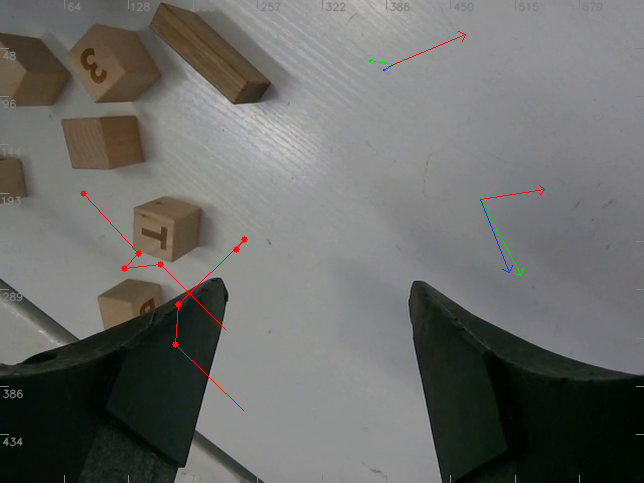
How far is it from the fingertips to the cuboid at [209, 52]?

That's about 13.3 cm.

